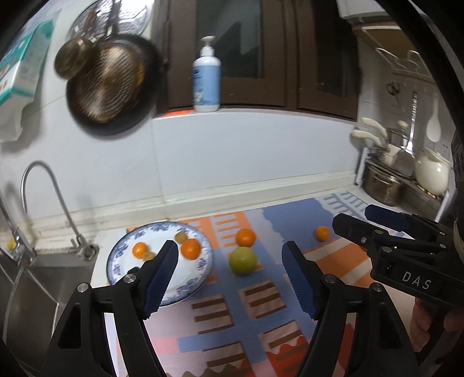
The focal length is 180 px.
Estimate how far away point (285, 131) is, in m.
0.43
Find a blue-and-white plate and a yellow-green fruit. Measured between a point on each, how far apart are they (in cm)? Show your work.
Blue-and-white plate: pixel (190, 274), depth ≈ 28.3 cm
Yellow-green fruit: pixel (244, 259), depth ≈ 27.7 cm
Offset across the image ≈ 9.5 cm
Depth offset = 28.3 - 27.7 = 0.6 cm
Distance = sqrt(offset across the image^2 + depth offset^2) = sqrt(9.5^2 + 0.6^2) = 9.5 cm
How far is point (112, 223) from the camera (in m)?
0.38
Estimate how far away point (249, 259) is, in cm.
27.9
